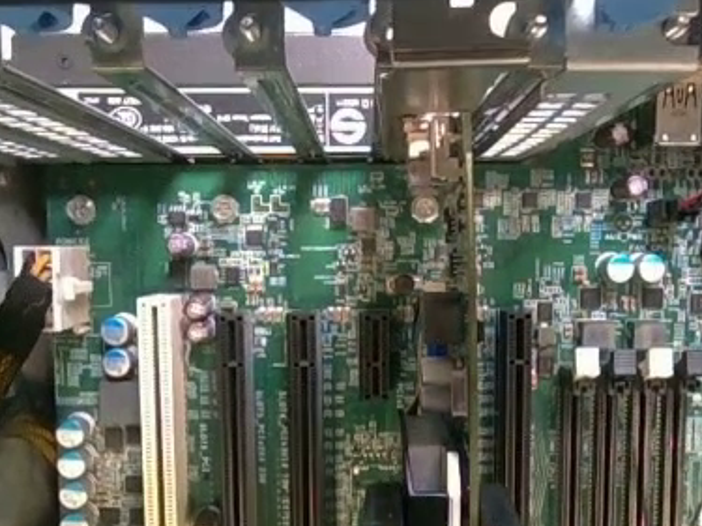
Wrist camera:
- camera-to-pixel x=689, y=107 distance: 20.0 cm
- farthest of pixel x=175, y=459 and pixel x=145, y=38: pixel x=175, y=459
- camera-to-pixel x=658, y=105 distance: 19.9 cm
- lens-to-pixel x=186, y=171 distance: 22.0 cm
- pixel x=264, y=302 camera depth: 21.9 cm
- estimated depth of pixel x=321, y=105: 21.9 cm
